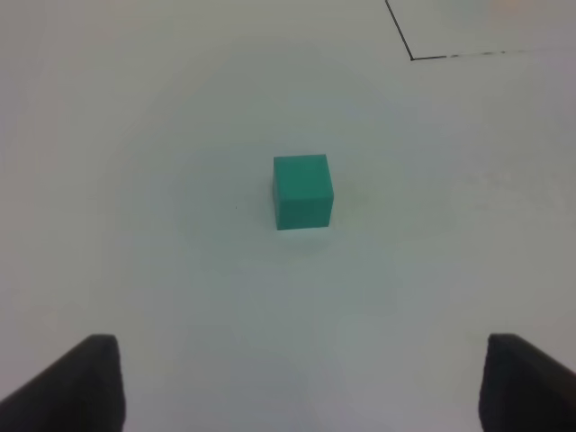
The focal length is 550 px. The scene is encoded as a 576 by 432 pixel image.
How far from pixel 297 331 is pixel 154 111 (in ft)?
0.792

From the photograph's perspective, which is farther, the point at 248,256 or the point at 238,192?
the point at 238,192

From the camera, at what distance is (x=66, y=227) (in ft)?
1.368

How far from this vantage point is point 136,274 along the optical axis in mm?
395

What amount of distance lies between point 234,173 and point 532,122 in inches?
10.55

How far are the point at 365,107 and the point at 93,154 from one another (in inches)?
9.48

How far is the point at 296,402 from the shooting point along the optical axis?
346 mm

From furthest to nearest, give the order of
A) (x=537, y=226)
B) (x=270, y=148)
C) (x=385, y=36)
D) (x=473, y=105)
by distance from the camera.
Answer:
(x=385, y=36)
(x=473, y=105)
(x=270, y=148)
(x=537, y=226)

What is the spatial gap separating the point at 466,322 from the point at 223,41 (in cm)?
35.0

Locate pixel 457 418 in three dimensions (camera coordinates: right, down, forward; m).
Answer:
(0.106, 0.128, 0.343)

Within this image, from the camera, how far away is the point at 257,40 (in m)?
0.548

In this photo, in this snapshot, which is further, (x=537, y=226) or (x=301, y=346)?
(x=537, y=226)

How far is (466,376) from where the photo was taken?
358 mm

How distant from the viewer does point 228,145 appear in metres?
0.468

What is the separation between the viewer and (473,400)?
34.9 centimetres

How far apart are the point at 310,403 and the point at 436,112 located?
28.5 cm

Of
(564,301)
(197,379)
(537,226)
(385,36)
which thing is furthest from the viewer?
(385,36)

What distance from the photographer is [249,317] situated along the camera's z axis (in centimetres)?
37.8

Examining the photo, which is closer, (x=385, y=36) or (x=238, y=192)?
(x=238, y=192)

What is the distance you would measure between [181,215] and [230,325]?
3.95 inches

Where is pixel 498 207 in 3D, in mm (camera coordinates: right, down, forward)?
(168, -5, 437)

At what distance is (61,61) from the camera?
52.2 cm

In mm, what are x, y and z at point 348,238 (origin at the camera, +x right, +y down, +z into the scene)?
(47, 20, 416)
